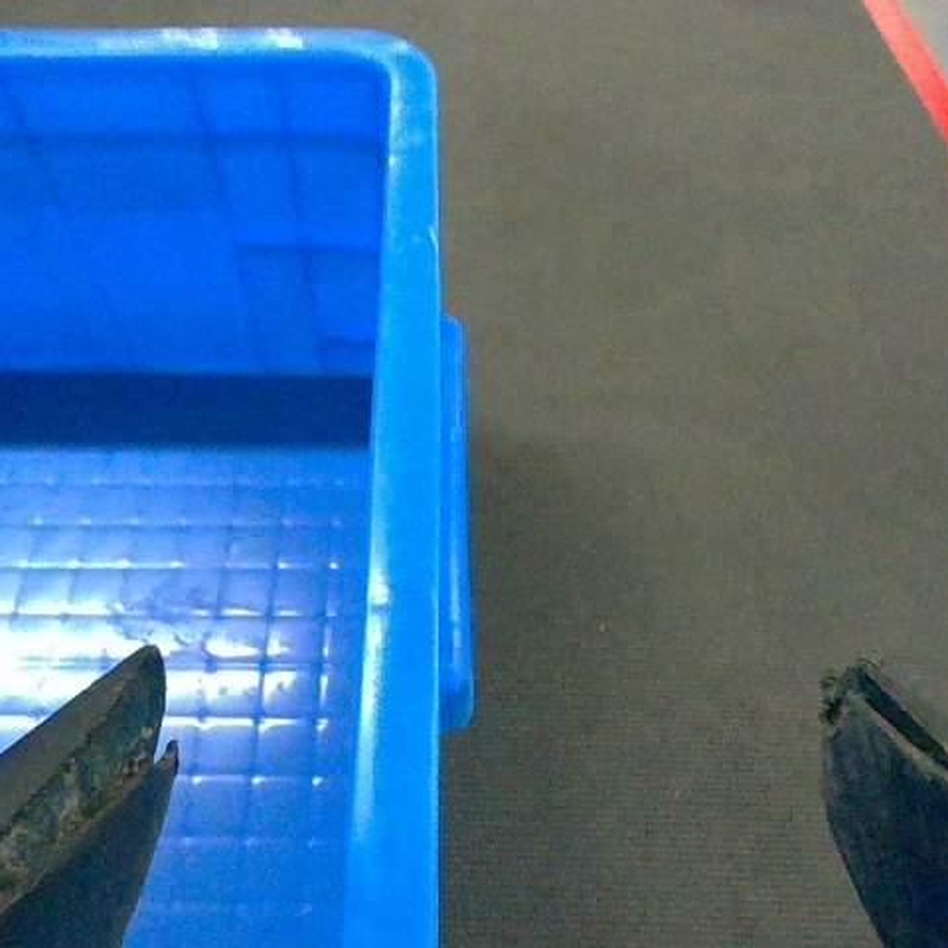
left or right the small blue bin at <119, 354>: Left
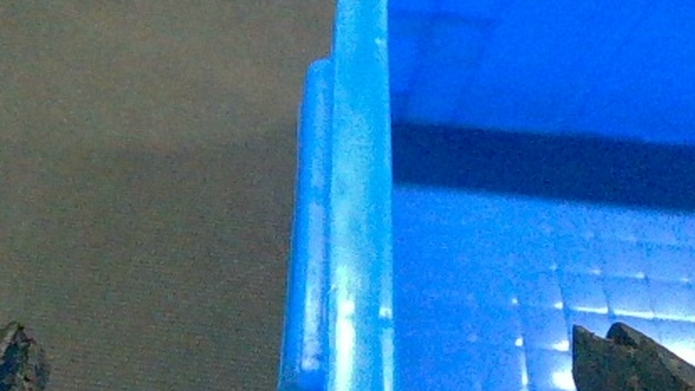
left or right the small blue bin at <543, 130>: Right
